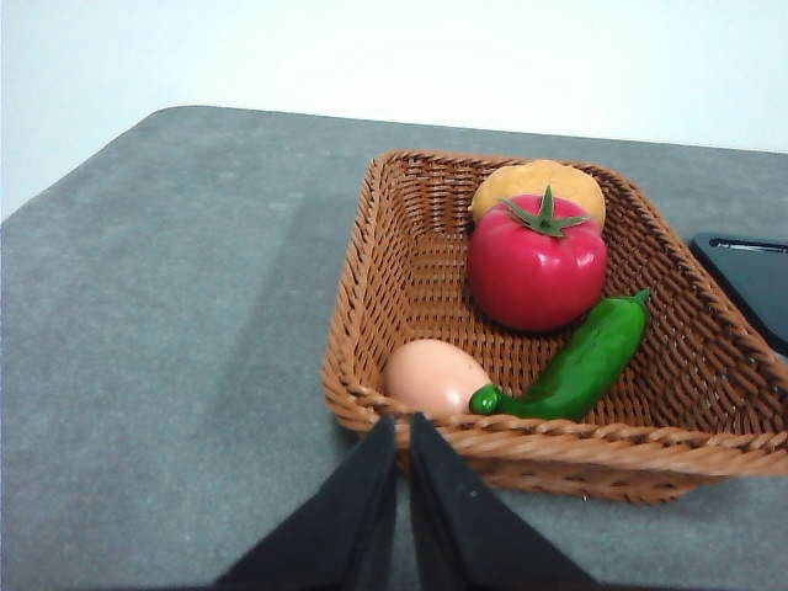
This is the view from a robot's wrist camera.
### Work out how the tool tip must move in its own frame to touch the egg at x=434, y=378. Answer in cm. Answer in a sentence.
Move 1.2 cm to the right, 4.7 cm down and 11.0 cm forward.

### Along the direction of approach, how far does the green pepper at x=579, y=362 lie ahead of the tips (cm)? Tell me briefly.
Estimated 14.4 cm.

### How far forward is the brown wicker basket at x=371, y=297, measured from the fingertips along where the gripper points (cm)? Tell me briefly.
Still 15.9 cm.

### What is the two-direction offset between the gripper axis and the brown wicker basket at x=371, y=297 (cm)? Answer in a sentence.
It's 1.7 cm to the left and 2.8 cm down in the gripper's frame.

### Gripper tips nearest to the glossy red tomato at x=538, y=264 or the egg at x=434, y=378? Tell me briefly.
Nearer: the egg

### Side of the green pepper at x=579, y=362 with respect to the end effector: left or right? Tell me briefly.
Right, that's it.

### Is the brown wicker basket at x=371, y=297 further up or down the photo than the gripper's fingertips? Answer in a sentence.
In the photo, the brown wicker basket at x=371, y=297 appears further up.

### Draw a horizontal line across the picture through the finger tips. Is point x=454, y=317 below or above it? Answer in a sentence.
Point x=454, y=317 appears above the finger tips in the picture.

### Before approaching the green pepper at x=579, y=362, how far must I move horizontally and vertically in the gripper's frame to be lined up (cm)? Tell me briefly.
Move 8.6 cm to the right and 5.7 cm down.

